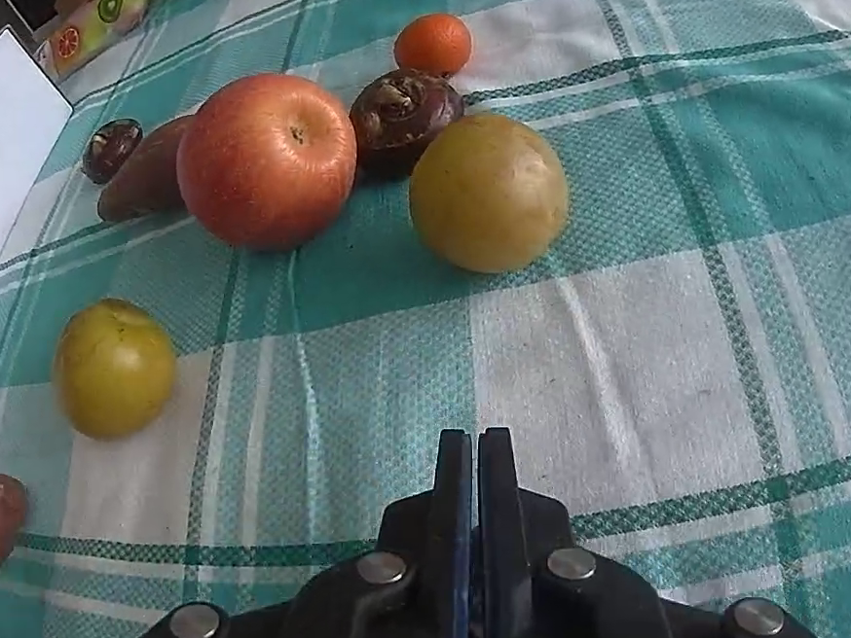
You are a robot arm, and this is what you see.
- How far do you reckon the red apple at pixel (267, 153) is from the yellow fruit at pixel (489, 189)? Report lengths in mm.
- about 76 millimetres
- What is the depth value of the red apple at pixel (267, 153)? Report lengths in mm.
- about 184 millimetres
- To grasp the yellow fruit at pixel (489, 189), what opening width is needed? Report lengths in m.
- about 0.046 metres
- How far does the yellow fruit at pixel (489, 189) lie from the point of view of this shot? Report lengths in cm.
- about 16.6 centimetres
